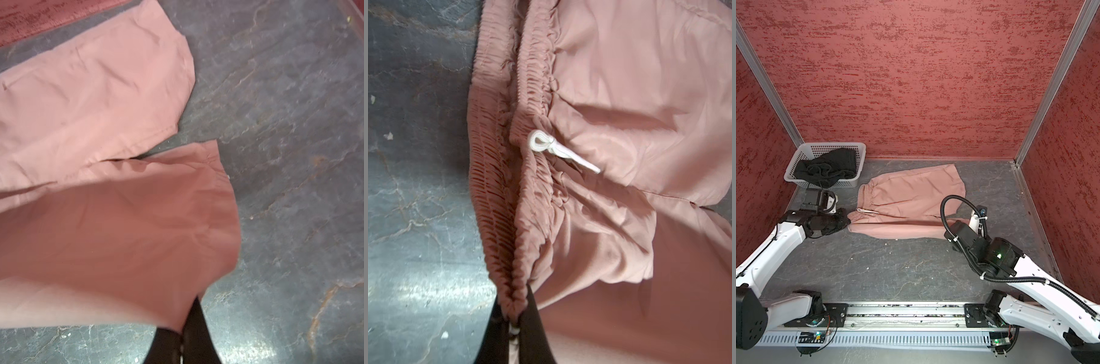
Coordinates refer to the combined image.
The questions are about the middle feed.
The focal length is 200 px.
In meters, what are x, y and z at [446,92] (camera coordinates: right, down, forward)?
(-0.096, -0.077, 0.174)

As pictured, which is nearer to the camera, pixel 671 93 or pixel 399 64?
pixel 399 64

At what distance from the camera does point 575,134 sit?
0.198 metres

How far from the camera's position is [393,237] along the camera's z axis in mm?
156

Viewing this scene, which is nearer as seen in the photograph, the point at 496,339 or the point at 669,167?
the point at 496,339

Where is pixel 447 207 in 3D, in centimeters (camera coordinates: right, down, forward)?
(-9.7, 2.3, 18.0)

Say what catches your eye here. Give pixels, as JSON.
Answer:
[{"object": "gathered waistband", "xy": [501, 188]}, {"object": "white drawstring", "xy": [557, 151]}]

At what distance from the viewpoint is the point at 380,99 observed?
14.5cm

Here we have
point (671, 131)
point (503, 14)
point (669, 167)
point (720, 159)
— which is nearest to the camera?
point (503, 14)

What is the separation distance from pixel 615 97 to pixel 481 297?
0.248 m

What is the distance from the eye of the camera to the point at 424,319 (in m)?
0.174

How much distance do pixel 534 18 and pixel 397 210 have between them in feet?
0.653

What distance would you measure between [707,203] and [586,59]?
32.6cm

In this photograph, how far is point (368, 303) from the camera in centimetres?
14.8

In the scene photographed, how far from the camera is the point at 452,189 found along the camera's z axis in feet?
0.598

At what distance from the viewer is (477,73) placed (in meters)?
0.186

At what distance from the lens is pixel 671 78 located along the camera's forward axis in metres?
0.307

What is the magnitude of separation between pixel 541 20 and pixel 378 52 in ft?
0.463
